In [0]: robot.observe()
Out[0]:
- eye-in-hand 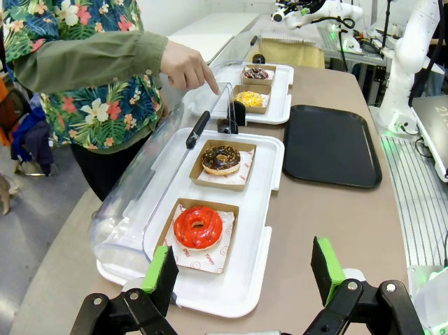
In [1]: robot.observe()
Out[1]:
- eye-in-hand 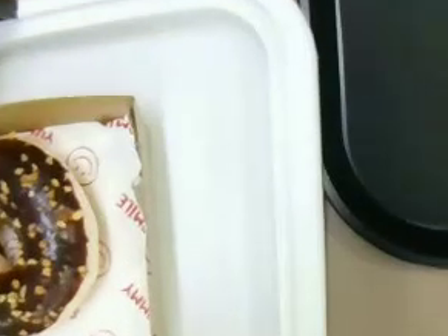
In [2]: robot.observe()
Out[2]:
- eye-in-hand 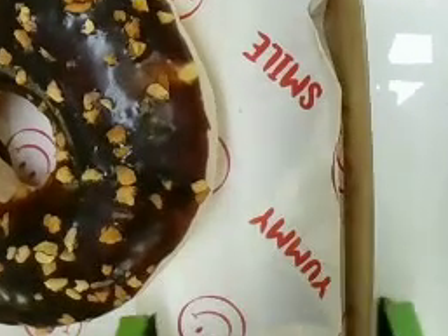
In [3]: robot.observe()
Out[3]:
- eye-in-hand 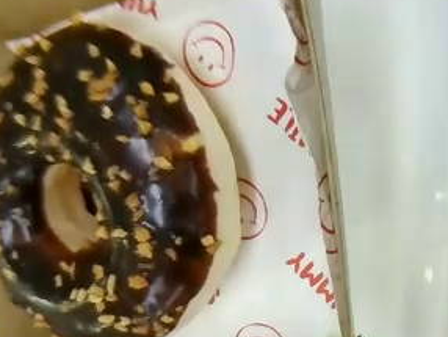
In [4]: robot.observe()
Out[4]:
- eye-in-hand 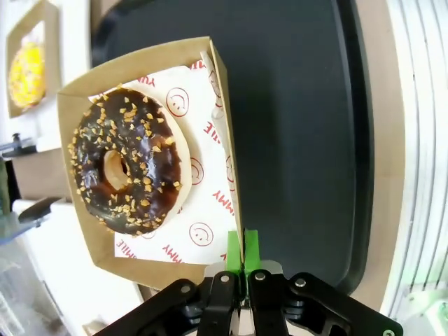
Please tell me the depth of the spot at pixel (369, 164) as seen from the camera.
7.5 inches
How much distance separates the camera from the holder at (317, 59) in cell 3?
5.0 inches
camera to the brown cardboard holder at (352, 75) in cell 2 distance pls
5.0 inches
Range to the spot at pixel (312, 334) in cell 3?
5.8 inches
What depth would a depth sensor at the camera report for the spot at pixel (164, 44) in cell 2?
4.9 inches
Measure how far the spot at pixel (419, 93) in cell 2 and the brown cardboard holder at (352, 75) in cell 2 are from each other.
0.9 inches
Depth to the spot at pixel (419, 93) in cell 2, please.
5.5 inches
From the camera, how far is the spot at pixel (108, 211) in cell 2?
4.9 inches
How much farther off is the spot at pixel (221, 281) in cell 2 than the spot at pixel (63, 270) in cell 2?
1.1 inches
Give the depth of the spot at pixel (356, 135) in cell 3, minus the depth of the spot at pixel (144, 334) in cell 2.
3.4 inches
